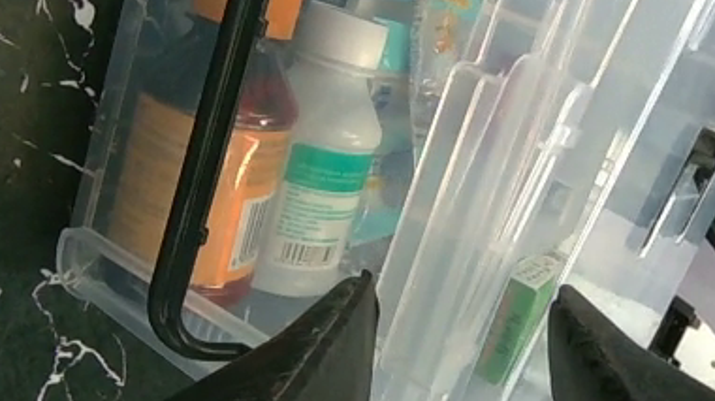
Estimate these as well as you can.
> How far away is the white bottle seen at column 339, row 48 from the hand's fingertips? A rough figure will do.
~7 cm
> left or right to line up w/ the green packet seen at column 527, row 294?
right
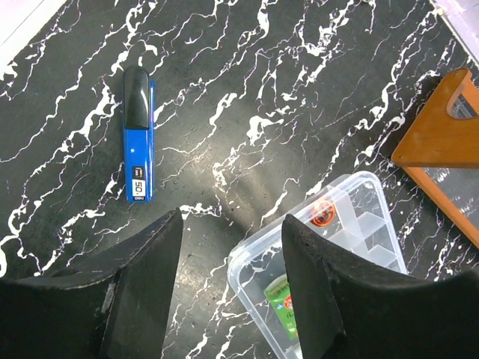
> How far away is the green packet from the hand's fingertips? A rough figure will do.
~14 cm
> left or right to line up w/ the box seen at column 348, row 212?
right
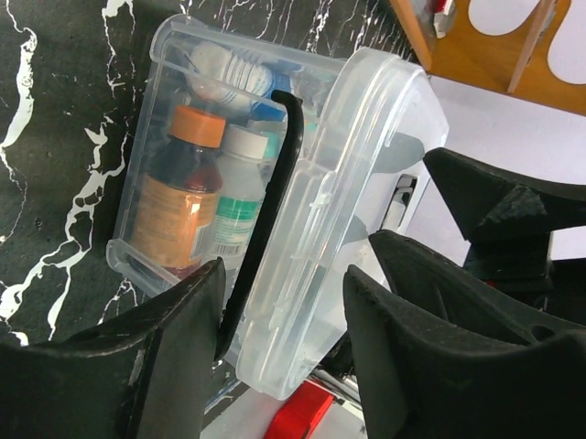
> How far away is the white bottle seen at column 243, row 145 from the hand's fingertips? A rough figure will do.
~10 cm
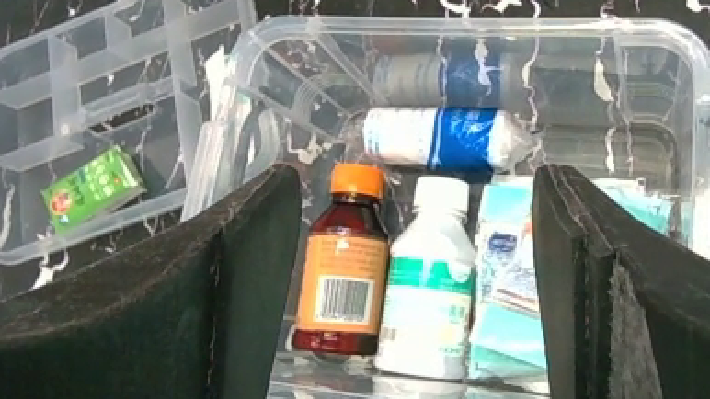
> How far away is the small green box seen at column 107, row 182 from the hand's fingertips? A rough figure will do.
~37 cm
